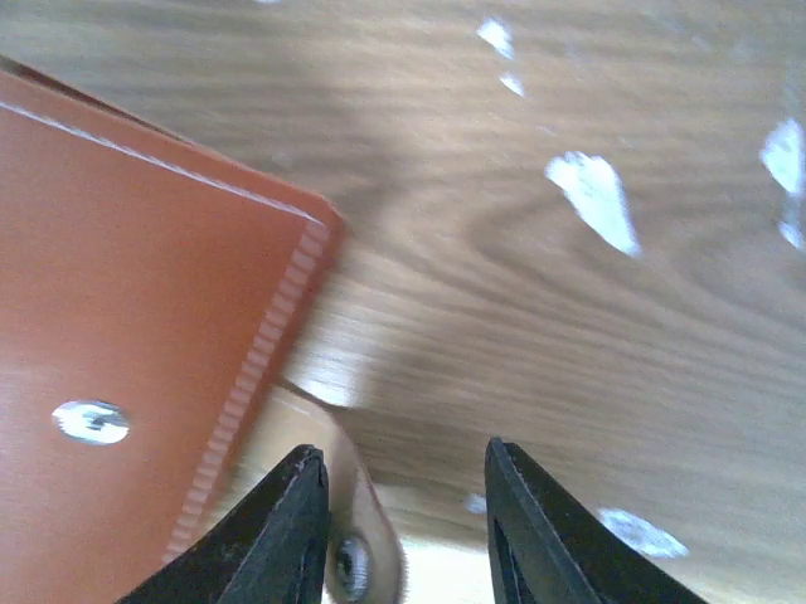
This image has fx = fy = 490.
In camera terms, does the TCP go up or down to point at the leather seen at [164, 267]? up
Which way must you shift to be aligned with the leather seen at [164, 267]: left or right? left
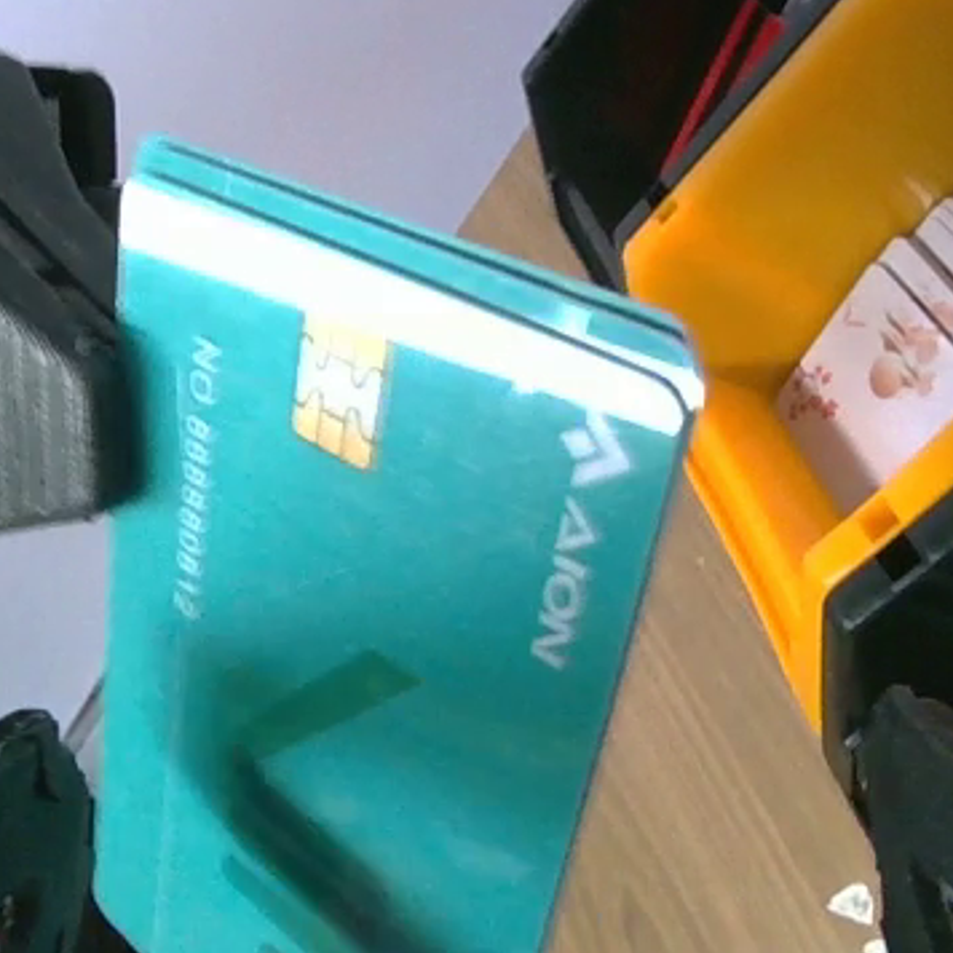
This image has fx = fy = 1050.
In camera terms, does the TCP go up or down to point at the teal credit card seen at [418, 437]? up
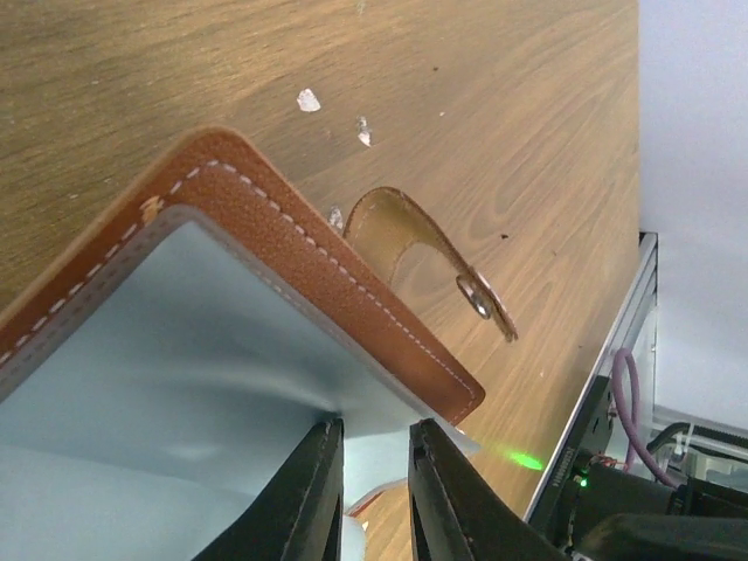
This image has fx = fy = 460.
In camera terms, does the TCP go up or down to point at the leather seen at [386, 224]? up
